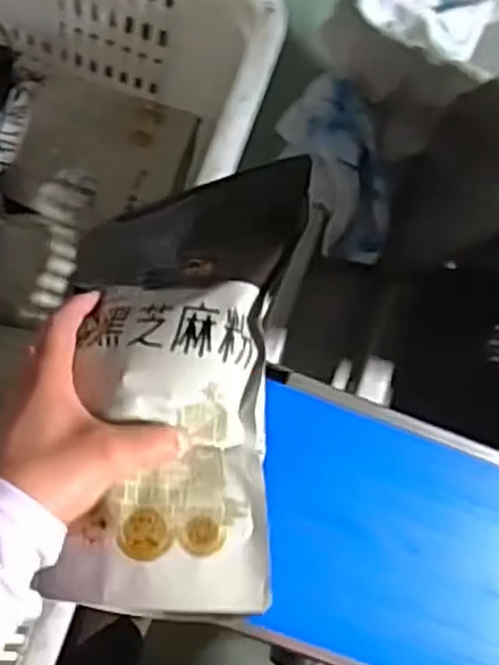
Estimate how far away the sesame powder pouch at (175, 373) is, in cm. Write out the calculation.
Endpoints: (197, 185), (153, 616)
True size ≈ 22.2 cm
Size in the image = √((197 − 153)² + (616 − 185)²) = 433 px
Focal length ≈ 820 px
Distance = focal length × true size / size in the image = 820 × 22.2 / 433 = 42.0 cm
